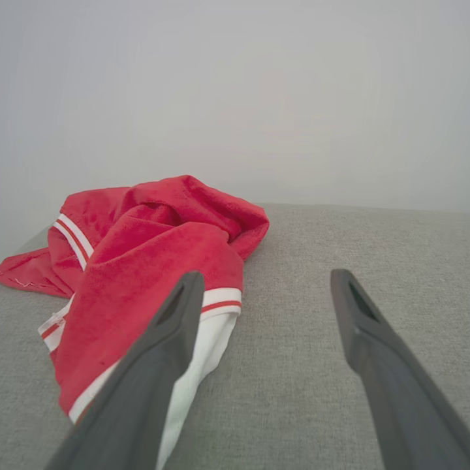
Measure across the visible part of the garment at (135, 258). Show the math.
True size ≈ 18.5 cm
Endpoints: (59, 402), (179, 177)
Size in the image = sqrt((179 - 59)^2 + (402 - 177)^2) = 255 px
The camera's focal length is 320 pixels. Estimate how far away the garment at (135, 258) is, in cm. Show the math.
Distance = focal length * true size / size in the image = 320 * 18.5 / 255 = 23.2 cm
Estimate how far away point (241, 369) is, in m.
0.216
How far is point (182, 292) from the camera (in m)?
0.093
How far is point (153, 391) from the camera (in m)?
0.069
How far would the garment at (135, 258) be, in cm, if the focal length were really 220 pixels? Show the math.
Distance = focal length * true size / size in the image = 220 * 18.5 / 255 = 16.0 cm
